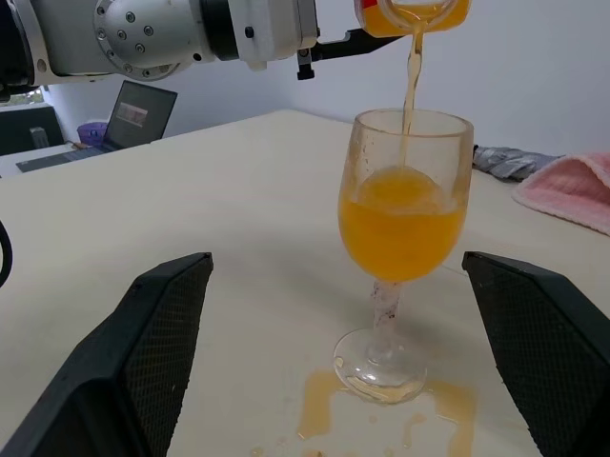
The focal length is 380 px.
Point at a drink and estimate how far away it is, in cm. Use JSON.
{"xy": [398, 224], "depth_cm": 19.0}
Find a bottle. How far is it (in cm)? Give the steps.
Position in the image: (443, 16)
Edges: (358, 19), (464, 19)
Apparent size = 464 - 358 = 106 px
Actual size: about 5.8 cm
Depth = focal length * actual size / apparent size = 380 * 5.8 / 106 = 20.8 cm
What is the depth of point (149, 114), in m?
1.090
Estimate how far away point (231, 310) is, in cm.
32.4
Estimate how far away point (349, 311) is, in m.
0.321
